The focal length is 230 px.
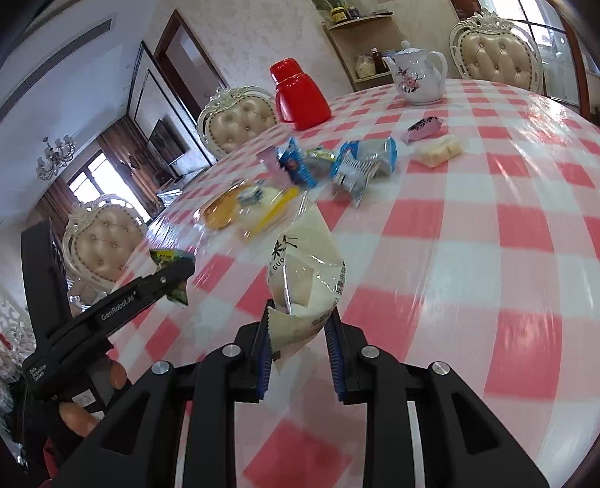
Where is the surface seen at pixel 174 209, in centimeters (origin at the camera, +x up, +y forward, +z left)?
(11.4, 68.5, 41.4)

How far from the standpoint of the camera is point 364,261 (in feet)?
0.632

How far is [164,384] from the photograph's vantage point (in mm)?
55

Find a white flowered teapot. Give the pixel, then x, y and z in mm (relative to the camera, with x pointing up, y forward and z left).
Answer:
(418, 79), at (372, 378, -266)

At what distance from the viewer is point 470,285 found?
5.11 inches

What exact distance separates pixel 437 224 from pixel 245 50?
1721 mm

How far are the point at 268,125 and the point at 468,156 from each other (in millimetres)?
1312

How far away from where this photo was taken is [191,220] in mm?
492

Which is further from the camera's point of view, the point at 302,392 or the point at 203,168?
the point at 203,168

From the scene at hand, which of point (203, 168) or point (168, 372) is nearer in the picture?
point (168, 372)

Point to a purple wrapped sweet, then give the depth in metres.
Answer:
(422, 128), 0.298 metres

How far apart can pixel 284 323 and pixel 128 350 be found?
1.018ft

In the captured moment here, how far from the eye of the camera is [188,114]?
2.221 m

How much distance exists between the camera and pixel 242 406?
139mm

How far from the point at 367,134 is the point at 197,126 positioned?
117.5cm

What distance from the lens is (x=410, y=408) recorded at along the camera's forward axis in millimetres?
88

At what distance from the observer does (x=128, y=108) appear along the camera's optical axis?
10.602 ft

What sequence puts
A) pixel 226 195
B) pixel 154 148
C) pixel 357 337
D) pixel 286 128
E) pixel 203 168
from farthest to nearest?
pixel 154 148, pixel 203 168, pixel 286 128, pixel 226 195, pixel 357 337

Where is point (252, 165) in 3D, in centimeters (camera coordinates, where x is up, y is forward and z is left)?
(21.2, 59.5, 12.6)
